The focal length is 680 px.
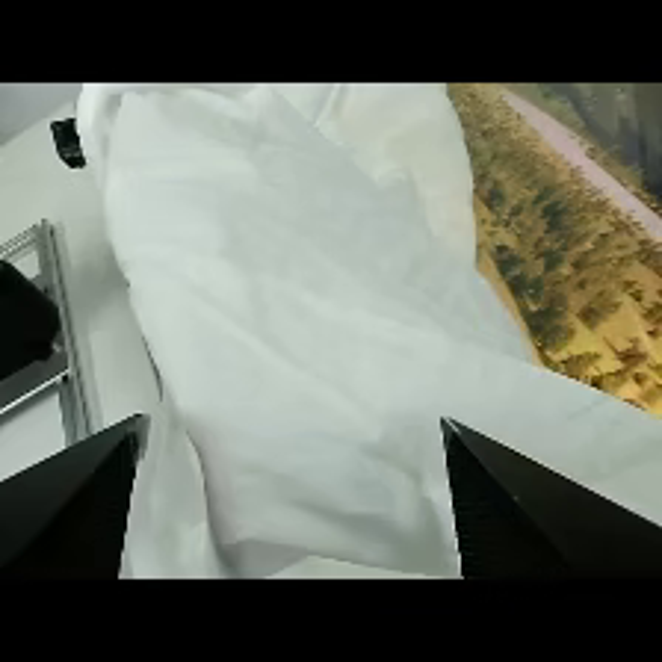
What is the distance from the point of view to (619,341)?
52.0 cm

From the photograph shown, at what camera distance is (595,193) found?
2.015 feet

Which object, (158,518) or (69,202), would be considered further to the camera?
(69,202)

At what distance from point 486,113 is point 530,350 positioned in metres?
0.322

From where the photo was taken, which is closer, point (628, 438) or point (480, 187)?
point (628, 438)

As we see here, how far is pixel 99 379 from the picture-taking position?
2.293 ft

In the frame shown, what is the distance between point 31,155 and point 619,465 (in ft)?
3.281

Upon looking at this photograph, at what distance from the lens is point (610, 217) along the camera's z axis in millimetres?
593

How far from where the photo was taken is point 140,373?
0.679m

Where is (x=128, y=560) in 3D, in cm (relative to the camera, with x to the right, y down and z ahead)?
(-12.9, 15.8, 55.2)

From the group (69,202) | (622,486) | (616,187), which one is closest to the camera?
(622,486)

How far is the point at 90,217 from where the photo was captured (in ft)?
2.962

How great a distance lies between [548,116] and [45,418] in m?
0.597

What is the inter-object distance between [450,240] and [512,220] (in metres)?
0.074

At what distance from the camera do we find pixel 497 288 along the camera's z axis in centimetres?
59.1

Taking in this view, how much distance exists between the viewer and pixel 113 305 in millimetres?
765

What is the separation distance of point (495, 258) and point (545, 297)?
0.065 meters

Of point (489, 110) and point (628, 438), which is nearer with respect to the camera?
point (628, 438)

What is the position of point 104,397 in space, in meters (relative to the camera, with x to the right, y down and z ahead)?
(-0.183, 0.031, 0.678)

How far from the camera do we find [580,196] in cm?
61.8

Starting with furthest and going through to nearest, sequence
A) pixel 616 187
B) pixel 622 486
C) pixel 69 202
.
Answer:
1. pixel 69 202
2. pixel 616 187
3. pixel 622 486

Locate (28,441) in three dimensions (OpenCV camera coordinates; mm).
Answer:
(-261, 75, 682)

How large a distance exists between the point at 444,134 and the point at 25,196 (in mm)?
651
